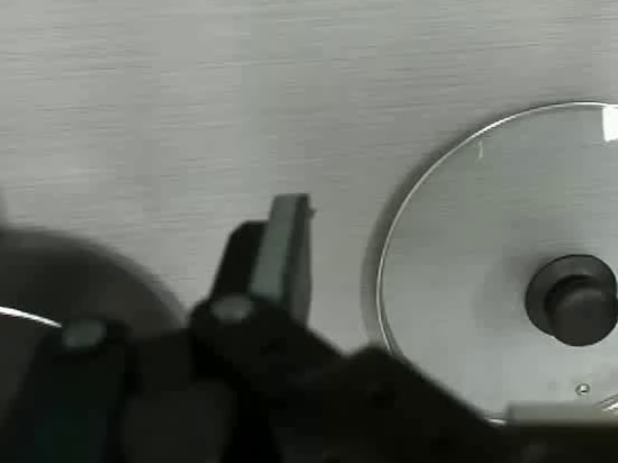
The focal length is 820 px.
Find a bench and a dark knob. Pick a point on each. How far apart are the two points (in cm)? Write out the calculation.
Bench: pixel (354, 18), depth ≈ 48.1 cm
Dark knob: pixel (580, 302), depth ≈ 50.4 cm
Gap across the image ≈ 21.9 cm
Depth gap = 50.4 - 48.1 = 2.3 cm
Total distance = √(gap across the image² + depth gap²) = √(21.9² + 2.3²) = 22.0 cm
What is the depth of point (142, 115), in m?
0.486
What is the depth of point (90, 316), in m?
0.431
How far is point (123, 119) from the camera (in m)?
0.485
